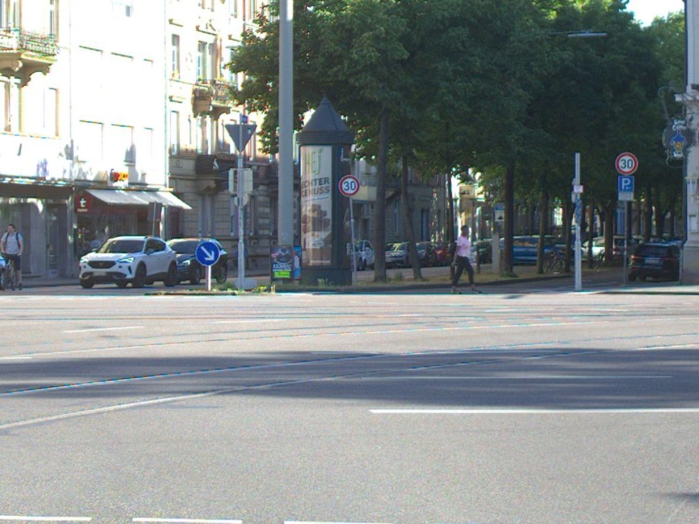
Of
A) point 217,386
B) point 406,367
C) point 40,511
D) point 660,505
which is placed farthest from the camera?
point 406,367

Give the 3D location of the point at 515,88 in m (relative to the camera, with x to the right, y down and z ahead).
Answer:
(5.04, -5.23, 69.24)

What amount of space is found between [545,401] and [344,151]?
47.3 m

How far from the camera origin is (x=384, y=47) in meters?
66.3

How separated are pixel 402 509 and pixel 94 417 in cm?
520

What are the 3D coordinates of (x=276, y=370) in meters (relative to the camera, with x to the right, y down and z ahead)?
(-0.68, 1.00, 21.14)

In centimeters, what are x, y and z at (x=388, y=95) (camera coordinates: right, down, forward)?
(120, -511, 7023)

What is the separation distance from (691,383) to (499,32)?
50969 mm

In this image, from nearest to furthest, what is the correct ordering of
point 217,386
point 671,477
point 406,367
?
point 671,477 < point 217,386 < point 406,367

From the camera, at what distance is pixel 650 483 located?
12.8 metres

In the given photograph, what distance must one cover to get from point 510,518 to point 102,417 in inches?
218

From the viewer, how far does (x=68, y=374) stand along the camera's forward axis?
2036 centimetres

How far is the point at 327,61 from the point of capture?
6870 cm

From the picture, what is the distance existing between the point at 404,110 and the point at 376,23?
4.67m

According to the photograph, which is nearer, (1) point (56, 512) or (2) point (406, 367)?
(1) point (56, 512)

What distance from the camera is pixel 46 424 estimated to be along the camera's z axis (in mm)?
15751

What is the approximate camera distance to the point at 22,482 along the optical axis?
1239cm

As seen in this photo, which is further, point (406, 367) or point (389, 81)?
point (389, 81)

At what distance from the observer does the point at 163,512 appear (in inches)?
440

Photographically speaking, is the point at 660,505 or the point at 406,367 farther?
the point at 406,367

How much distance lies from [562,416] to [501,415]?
1.53ft

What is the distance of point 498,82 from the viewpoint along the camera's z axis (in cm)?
6897

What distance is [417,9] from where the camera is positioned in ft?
226
